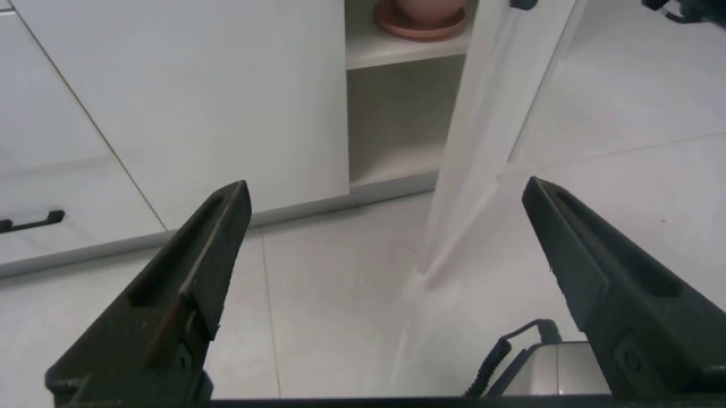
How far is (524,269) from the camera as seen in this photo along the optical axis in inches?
33.20

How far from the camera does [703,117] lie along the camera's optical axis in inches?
47.81

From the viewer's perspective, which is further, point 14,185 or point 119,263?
point 119,263

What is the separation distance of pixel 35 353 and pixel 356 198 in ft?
2.36

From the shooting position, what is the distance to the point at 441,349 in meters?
0.72

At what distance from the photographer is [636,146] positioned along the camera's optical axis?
1119 millimetres

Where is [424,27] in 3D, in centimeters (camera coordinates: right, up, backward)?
(10.3, 31.9, -64.9)

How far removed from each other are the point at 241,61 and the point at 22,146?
0.35 meters

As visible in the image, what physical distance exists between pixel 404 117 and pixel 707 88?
1176 mm

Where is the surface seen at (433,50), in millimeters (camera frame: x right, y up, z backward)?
(115, 272, -633)

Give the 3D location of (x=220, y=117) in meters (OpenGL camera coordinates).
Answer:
(-0.232, 0.147, -0.589)

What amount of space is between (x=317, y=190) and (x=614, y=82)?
46.97 inches

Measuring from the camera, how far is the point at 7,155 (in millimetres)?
545

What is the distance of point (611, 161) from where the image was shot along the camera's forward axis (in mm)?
1076

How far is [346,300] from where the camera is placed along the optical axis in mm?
782

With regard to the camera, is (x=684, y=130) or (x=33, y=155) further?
(x=684, y=130)

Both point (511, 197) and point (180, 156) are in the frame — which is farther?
point (511, 197)

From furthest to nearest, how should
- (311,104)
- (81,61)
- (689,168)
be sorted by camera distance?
(689,168), (311,104), (81,61)

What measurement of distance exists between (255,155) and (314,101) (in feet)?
0.49

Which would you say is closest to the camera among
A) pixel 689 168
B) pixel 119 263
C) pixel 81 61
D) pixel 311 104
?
pixel 81 61

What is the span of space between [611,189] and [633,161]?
0.16 metres

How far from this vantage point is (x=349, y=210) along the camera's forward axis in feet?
3.04

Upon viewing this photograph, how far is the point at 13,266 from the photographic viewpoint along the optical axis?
2.549ft
